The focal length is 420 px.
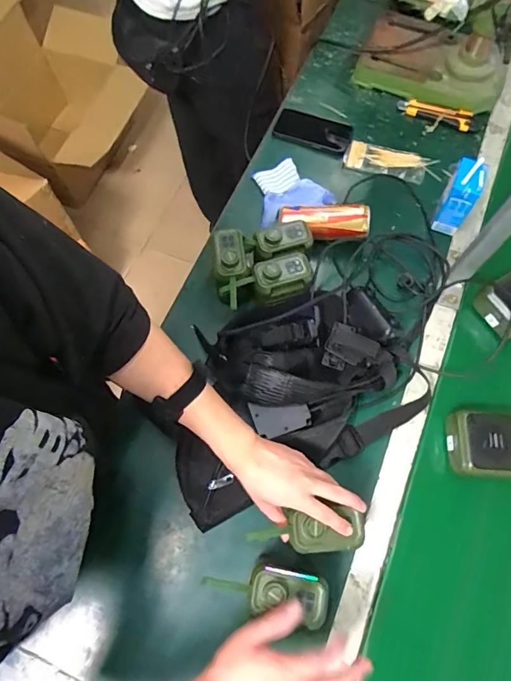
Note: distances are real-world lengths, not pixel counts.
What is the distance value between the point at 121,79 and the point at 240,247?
4.884 ft

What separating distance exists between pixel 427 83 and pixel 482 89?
10.5 cm

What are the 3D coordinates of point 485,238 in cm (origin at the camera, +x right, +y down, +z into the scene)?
(31.8, -14.2, 58.9)

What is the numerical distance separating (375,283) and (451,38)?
559mm

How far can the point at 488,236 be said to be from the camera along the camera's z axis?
585 mm

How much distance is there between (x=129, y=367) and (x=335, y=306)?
1.172 feet

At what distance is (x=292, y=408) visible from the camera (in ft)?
1.94

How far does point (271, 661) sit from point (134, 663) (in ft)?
0.78

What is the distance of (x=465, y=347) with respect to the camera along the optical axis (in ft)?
2.36

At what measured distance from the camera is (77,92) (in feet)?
5.87

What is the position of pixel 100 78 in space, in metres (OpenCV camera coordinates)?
(-0.632, -1.066, 1.732)

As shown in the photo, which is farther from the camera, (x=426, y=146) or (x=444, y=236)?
(x=426, y=146)

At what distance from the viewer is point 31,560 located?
1.147 ft

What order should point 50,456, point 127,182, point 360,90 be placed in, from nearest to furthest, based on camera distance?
point 50,456
point 360,90
point 127,182

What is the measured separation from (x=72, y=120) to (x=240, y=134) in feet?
4.08

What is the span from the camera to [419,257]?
712 millimetres

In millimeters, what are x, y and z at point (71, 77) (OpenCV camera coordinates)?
(-762, -1094, 1764)

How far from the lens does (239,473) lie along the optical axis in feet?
1.61

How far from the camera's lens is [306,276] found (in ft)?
2.04

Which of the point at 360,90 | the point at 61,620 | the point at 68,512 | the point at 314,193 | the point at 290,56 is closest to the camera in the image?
the point at 68,512

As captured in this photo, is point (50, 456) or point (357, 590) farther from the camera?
point (357, 590)

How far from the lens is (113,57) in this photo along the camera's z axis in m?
1.70
